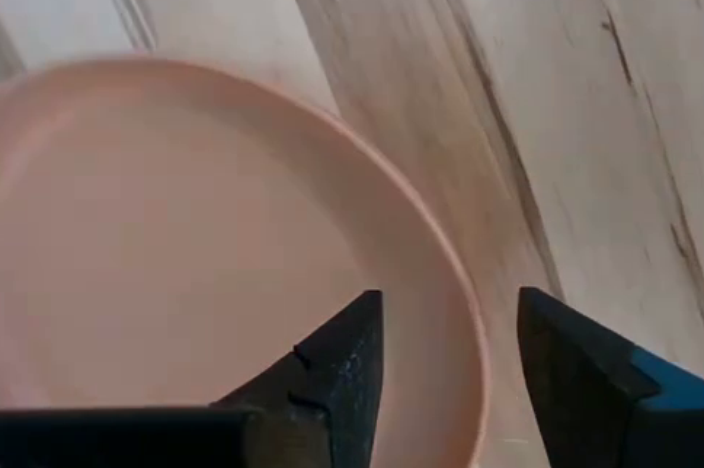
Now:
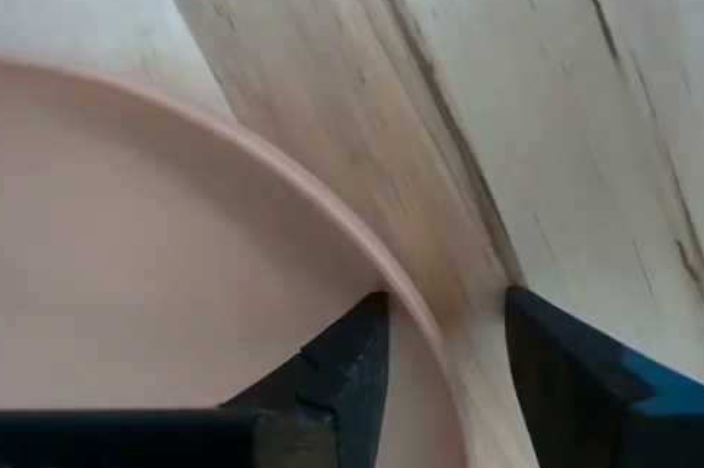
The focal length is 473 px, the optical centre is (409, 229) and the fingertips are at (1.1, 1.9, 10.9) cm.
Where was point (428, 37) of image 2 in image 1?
[490, 59]
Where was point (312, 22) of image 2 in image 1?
[404, 43]
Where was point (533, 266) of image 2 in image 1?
[556, 238]
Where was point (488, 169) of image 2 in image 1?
[526, 159]
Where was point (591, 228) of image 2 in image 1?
[604, 211]
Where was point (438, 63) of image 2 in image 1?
[496, 79]
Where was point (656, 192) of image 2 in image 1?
[656, 186]
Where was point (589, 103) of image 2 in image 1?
[608, 114]
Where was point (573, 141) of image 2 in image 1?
[594, 142]
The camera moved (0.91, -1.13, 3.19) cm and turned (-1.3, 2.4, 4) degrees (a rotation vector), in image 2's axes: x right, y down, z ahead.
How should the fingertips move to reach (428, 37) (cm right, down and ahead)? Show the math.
In image 1: (490, 59)
Lens distortion: small
With the camera's turn undone = (490, 59) rotated by (1.3, -2.4, -4) degrees = (458, 43)
Disparity in x = 458 - 428 = 30 px
Pixels from centre = 458 - 409 = 49 px
Depth = (focal length * move right - pixels from centre * move ahead) / disparity = (473 * 0.91 - 49 * 3.19) / 30 = (430.43 - 156.31) / 30 = 274.12 / 30 = 9.1 cm
Right of the camera = (x - centre x) * depth / focal length = (428 - 409) * 9.1 / 473 = 0.4 cm
Down from the camera = (y - centre y) * depth / focal length = (37 - 229) * 9.1 / 473 = -3.7 cm
Offset = (right, down, depth) - fingertips = (0.4, -3.7, 9.1) - (1.1, 1.9, 10.9) = (-0.7, -5.6, -1.8) cm
Between the fingers? no
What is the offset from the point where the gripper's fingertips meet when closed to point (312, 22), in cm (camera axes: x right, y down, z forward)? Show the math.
In image 1: (404, 43)
Lens distortion: small
With the camera's turn undone = (404, 43) rotated by (1.3, -2.4, -4) degrees = (371, 32)
Disparity in x = 371 - 312 = 59 px
Pixels from centre = 371 - 409 = -38 px
Depth = (focal length * move right - pixels from centre * move ahead) / disparity = (473 * 0.91 - (-38) * 3.19) / 59 = (430.43 - (-121.22)) / 59 = 551.65 / 59 = 9.3 cm
Right of the camera = (x - centre x) * depth / focal length = (312 - 409) * 9.3 / 473 = -1.9 cm
Down from the camera = (y - centre y) * depth / focal length = (22 - 229) * 9.3 / 473 = -4.1 cm
Offset = (right, down, depth) - fingertips = (-1.9, -4.1, 9.3) - (1.1, 1.9, 10.9) = (-3.0, -6.0, -1.6) cm
Between the fingers? no
